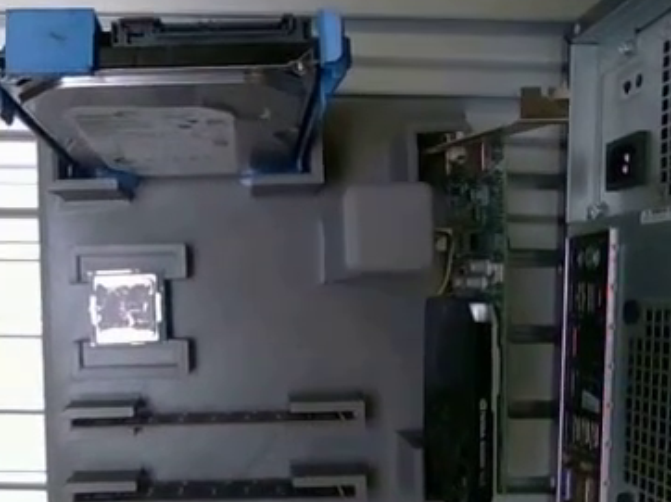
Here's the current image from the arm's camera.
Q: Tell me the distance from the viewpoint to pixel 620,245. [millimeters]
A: 335 millimeters
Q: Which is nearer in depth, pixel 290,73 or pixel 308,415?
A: Pixel 290,73
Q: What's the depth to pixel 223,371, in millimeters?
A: 361 millimeters
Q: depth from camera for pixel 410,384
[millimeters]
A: 372 millimeters
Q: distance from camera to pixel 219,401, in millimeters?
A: 360 millimeters
